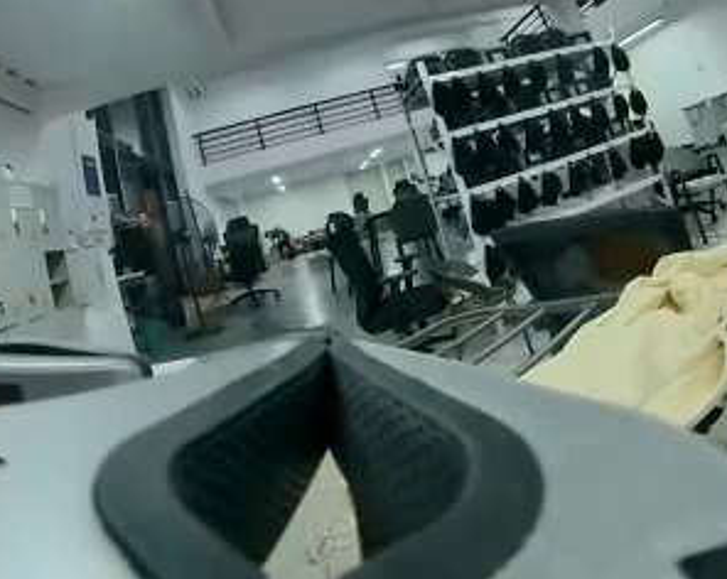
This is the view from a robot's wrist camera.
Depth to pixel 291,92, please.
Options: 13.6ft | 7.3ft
13.6ft
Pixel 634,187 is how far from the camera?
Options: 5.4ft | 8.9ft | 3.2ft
8.9ft
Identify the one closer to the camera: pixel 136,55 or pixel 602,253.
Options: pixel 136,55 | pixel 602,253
pixel 602,253
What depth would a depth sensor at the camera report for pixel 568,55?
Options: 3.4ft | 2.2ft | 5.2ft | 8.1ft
8.1ft
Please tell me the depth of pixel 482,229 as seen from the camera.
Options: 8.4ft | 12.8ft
8.4ft
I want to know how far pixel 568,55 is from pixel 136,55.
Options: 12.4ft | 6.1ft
12.4ft
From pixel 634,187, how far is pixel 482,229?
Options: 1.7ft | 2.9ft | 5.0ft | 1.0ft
5.0ft
